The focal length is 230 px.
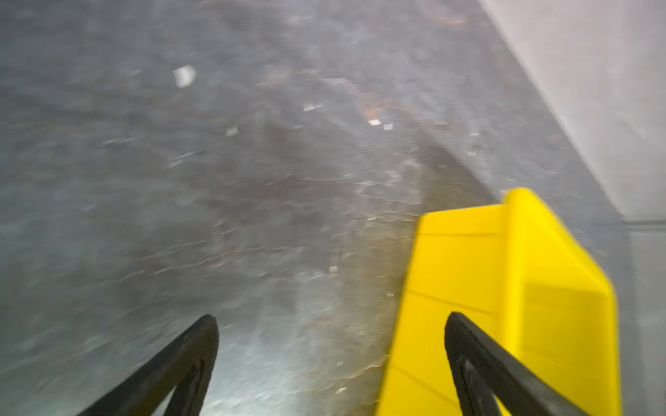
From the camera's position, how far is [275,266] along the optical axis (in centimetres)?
13.5

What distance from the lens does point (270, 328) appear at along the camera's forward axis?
5.10 inches

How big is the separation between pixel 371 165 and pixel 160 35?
0.145m

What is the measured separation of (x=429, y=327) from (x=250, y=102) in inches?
6.72

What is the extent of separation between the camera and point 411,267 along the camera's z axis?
0.593 feet

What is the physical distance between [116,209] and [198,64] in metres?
0.082

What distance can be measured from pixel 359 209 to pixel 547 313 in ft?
0.704

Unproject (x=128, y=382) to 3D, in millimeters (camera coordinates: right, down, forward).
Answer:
(-54, 45, 62)

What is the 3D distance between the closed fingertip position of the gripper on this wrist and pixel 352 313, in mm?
65

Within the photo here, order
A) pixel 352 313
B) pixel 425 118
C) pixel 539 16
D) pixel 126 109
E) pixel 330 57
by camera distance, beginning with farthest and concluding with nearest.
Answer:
pixel 539 16 → pixel 425 118 → pixel 330 57 → pixel 352 313 → pixel 126 109

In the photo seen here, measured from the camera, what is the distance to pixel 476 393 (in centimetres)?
7.9

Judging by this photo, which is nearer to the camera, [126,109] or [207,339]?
[207,339]

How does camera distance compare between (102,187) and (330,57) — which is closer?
(102,187)

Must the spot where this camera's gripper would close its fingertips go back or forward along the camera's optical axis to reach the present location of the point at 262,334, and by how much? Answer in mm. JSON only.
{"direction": "forward", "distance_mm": 33}

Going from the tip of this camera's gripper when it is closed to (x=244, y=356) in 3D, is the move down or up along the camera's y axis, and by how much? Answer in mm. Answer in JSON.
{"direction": "down", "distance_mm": 25}

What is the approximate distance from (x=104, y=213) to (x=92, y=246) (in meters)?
0.014

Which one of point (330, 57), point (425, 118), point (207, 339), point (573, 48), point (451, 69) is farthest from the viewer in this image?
point (573, 48)

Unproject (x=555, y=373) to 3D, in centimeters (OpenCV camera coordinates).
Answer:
(19.4, 14.1, 20.3)

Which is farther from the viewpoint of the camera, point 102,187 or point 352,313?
point 352,313

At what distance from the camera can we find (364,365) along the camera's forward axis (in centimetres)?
15.4

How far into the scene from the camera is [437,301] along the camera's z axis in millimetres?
149

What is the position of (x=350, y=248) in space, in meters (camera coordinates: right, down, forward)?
(0.012, 0.030, 0.161)

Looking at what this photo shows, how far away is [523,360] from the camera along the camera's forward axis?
0.223 metres

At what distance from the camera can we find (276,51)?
0.154 metres

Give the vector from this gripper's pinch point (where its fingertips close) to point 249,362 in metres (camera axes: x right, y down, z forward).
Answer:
(-0.043, 0.029, 0.028)

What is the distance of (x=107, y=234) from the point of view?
102 millimetres

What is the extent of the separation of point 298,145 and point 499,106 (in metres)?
0.297
